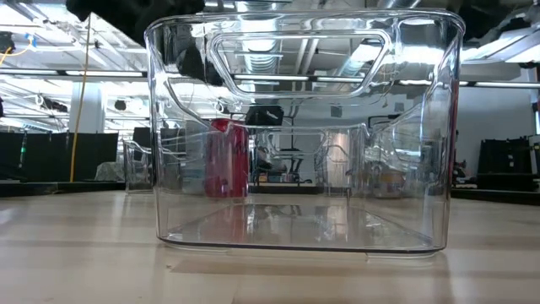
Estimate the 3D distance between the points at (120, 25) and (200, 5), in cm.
11.4
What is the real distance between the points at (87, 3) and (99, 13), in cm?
1.8
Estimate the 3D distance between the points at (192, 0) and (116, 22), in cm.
10.5
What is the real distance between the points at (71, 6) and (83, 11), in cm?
2.1
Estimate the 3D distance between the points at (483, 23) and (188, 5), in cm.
35.1
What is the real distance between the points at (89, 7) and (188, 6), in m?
0.129
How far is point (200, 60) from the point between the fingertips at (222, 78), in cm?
4.8
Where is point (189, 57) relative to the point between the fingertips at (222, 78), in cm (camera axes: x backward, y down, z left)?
4.5, -1.4, 3.5
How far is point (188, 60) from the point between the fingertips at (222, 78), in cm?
5.9
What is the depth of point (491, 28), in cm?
30.5
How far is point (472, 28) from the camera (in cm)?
27.7
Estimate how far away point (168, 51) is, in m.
0.340
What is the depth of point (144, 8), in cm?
29.4
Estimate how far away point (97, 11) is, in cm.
36.3
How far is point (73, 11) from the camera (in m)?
0.359
